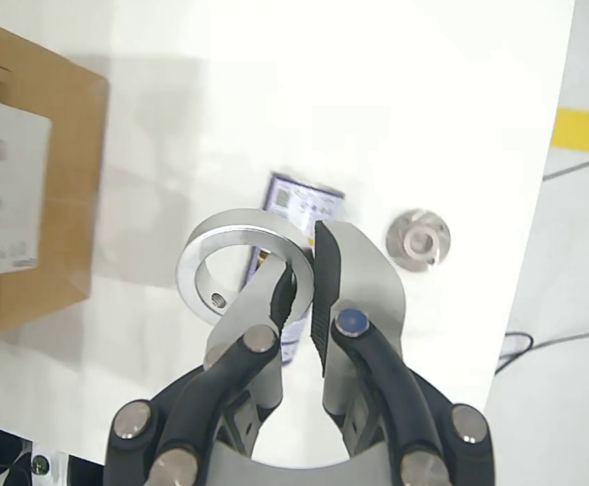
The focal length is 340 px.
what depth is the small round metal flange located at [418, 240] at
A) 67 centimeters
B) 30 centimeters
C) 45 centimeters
B) 30 centimeters
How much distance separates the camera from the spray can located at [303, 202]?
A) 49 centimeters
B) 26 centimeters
B) 26 centimeters
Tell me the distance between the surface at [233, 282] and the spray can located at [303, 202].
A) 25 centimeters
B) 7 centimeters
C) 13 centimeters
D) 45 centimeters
C) 13 centimeters
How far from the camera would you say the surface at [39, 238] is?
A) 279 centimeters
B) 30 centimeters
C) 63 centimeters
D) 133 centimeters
B) 30 centimeters
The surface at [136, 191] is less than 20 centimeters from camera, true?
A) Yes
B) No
B) No
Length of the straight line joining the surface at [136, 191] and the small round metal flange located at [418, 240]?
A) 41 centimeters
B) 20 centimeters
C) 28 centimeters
C) 28 centimeters
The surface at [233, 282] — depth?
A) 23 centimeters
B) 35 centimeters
B) 35 centimeters
